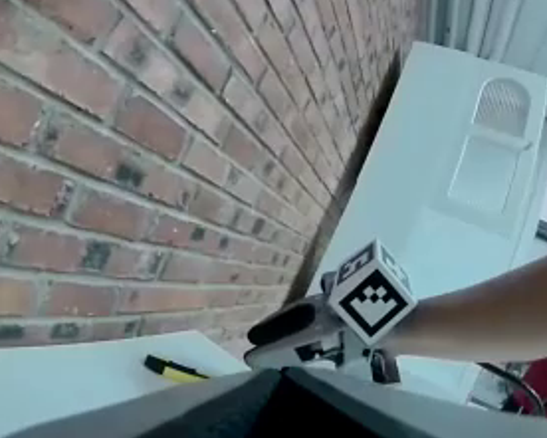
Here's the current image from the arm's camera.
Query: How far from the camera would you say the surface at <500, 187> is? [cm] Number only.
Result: 83.5
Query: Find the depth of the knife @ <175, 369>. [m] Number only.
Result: 0.362
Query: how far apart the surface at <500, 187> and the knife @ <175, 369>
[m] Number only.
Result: 1.041
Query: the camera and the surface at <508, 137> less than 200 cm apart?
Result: Yes.
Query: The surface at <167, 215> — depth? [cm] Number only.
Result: 42.7
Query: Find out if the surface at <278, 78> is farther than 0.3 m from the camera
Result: Yes.
